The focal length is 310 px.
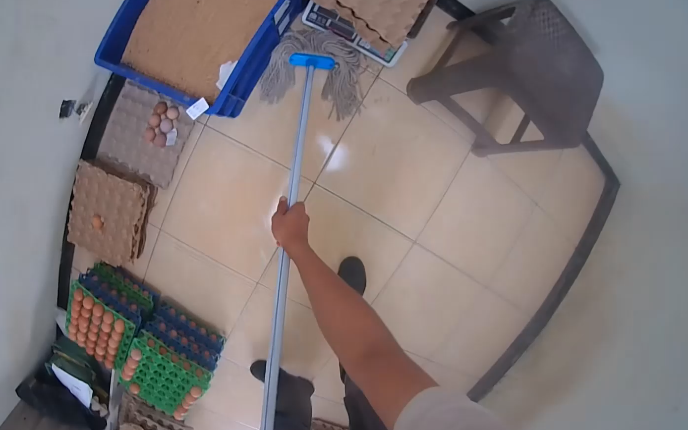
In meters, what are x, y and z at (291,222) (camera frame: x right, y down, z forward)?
(-0.096, 0.013, 0.552)

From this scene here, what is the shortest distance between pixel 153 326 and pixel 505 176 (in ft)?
4.487

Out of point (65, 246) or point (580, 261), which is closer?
point (65, 246)

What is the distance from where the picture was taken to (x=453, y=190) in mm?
1028

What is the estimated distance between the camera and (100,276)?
0.808 metres

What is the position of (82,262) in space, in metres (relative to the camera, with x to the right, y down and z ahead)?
(-1.048, 0.178, 0.883)

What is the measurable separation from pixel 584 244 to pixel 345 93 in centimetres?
119.1

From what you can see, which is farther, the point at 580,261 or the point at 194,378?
the point at 580,261

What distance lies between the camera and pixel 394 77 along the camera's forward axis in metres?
0.908

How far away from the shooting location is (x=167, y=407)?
0.806m

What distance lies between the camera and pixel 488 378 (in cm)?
122.2

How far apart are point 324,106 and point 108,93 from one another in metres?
0.729

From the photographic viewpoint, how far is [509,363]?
115.2cm

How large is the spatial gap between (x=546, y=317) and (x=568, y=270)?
0.790ft

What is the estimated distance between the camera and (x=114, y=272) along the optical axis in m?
0.874

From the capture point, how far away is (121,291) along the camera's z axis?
0.863 metres

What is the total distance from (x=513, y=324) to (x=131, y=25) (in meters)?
1.891

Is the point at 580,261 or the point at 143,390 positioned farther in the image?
the point at 580,261

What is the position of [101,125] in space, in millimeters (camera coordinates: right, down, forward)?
(-830, -335, 782)

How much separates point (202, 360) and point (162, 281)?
347mm

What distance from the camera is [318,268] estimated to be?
1.549 ft
